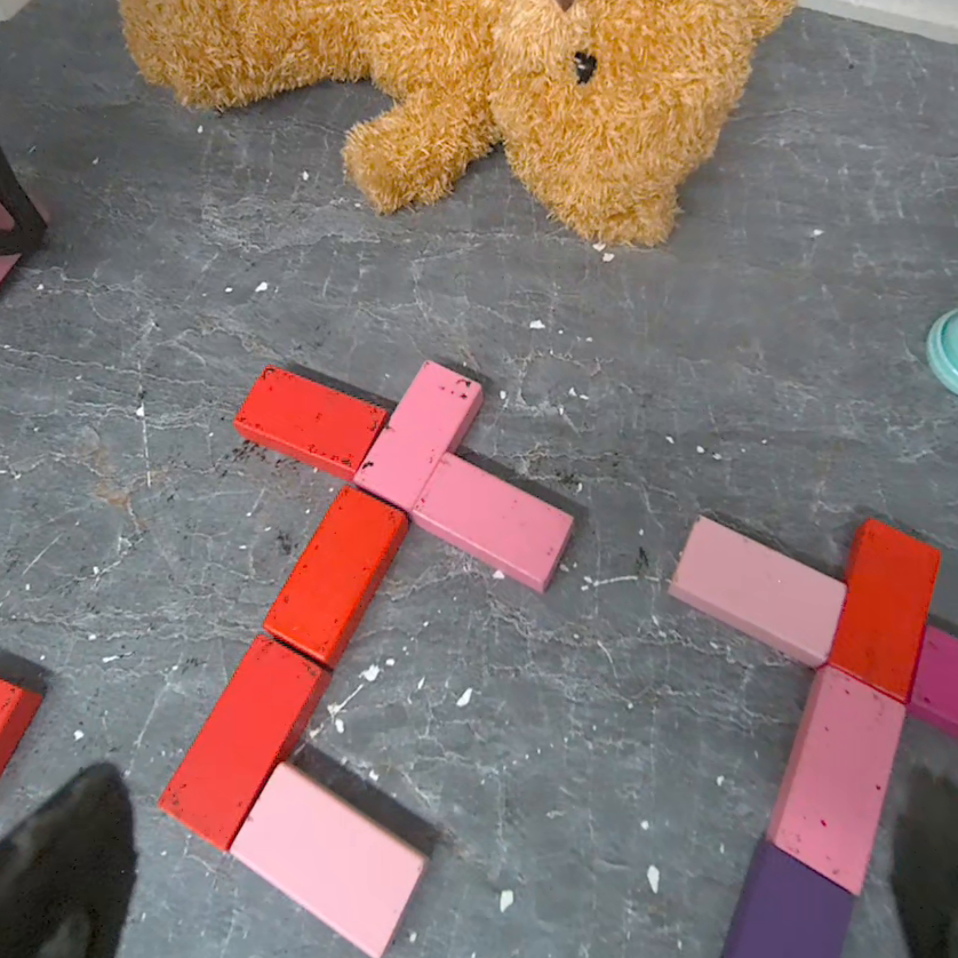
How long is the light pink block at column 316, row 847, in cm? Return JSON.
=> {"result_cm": 6.0}
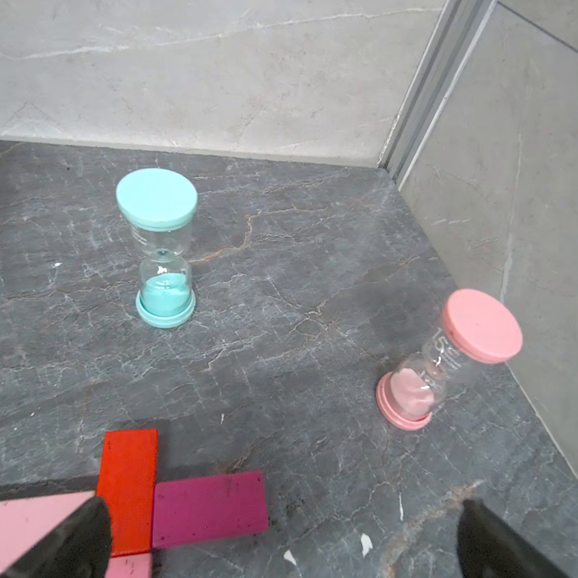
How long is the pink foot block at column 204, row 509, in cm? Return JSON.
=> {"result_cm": 6.0}
